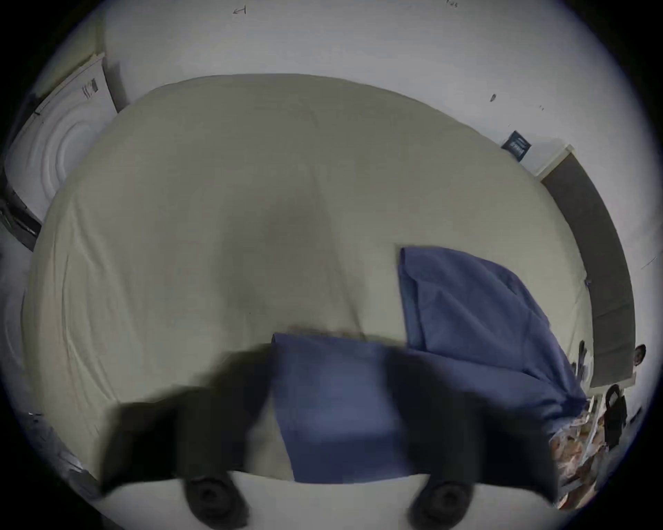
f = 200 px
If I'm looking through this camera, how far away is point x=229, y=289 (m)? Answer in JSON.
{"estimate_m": 0.152}
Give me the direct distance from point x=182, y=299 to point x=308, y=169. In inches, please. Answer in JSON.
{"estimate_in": 7.8}
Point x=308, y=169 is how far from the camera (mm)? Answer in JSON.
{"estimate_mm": 220}
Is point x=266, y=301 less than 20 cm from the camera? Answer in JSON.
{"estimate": true}
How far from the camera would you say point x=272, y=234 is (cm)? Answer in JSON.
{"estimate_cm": 17.8}
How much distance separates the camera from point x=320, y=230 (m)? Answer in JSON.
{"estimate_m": 0.189}
